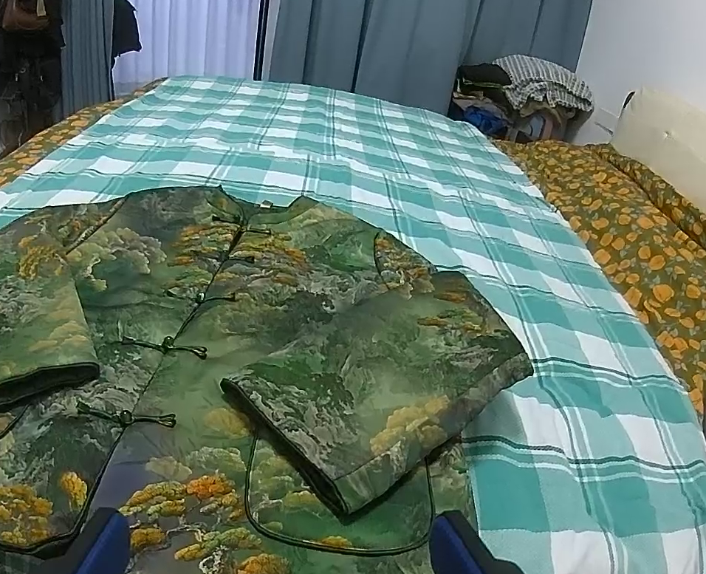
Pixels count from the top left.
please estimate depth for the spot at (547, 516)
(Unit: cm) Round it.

33 cm

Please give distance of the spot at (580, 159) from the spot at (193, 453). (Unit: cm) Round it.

150 cm

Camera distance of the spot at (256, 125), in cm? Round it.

112 cm

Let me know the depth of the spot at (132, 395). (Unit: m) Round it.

0.32 m

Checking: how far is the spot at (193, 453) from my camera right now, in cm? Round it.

28 cm

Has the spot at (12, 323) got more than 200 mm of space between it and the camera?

yes

